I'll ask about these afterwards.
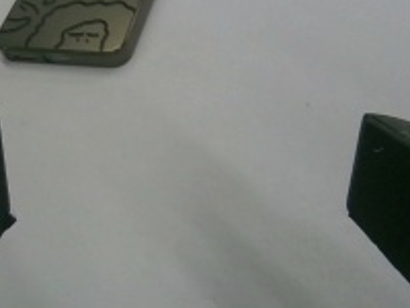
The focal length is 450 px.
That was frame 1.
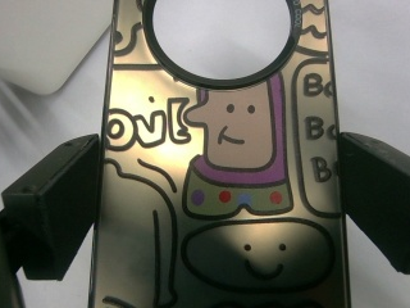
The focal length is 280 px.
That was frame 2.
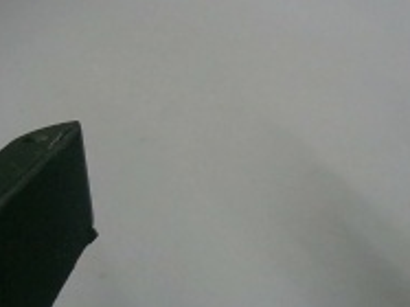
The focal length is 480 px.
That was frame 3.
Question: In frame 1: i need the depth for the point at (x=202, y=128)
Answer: roughly 19 cm

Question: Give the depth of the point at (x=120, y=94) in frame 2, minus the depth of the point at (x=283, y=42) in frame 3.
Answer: -13 cm

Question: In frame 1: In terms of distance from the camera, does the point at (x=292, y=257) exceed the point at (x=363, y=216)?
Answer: yes

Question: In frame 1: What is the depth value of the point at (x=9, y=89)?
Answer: roughly 22 cm

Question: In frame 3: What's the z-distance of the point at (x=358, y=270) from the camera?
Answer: roughly 15 cm

